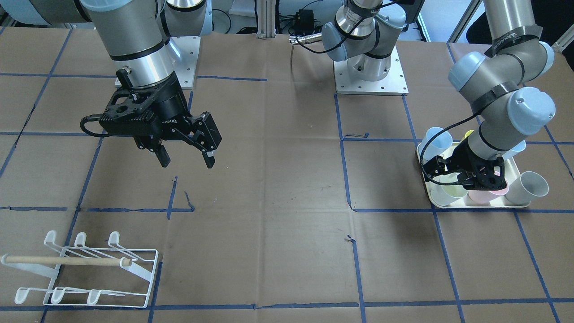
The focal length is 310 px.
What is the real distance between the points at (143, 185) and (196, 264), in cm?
27.4
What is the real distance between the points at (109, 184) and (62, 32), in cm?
70.6
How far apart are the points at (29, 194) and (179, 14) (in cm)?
64.5
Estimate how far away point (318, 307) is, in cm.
74.1
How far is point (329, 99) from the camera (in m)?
1.053
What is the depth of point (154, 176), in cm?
88.8
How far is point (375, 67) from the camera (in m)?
1.067
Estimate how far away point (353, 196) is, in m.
0.886
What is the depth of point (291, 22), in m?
2.280
